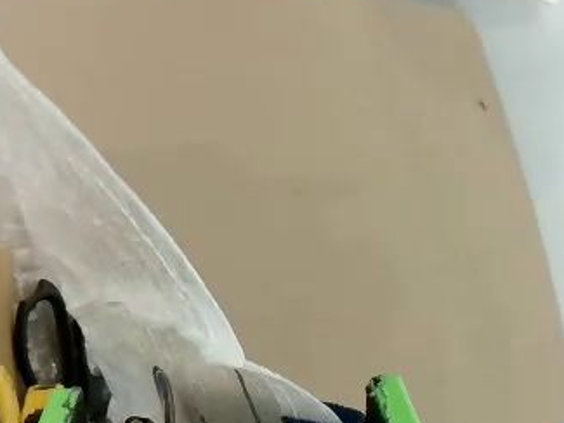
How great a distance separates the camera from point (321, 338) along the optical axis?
0.50m

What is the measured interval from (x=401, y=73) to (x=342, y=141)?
0.532 feet

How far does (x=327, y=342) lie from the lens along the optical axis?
19.76 inches

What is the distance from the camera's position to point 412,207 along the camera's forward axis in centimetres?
63.7

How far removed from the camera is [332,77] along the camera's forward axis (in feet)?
1.97

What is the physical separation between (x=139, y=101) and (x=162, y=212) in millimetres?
83

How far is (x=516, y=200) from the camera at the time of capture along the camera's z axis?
83.0 cm

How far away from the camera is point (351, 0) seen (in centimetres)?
66.1

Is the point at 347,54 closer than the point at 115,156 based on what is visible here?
No

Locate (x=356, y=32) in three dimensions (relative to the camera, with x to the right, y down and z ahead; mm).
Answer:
(80, -193, 651)

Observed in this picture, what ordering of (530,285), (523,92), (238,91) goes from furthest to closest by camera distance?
1. (523,92)
2. (530,285)
3. (238,91)

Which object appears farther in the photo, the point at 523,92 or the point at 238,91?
the point at 523,92

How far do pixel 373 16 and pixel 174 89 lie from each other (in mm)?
319

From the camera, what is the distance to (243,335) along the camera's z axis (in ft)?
1.46

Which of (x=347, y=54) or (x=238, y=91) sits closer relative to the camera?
(x=238, y=91)

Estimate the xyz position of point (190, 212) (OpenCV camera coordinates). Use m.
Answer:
(-0.065, 0.000, 0.441)

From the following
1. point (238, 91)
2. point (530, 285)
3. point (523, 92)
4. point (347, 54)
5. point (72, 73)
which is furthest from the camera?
point (523, 92)

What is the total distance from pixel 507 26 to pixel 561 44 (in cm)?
14.6

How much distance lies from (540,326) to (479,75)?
1.186 feet

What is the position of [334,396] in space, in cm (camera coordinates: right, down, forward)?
(4.3, 15.0, 49.1)

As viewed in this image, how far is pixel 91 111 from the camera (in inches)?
15.93

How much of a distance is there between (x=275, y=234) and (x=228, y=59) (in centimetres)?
15.0

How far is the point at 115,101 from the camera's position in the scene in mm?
421
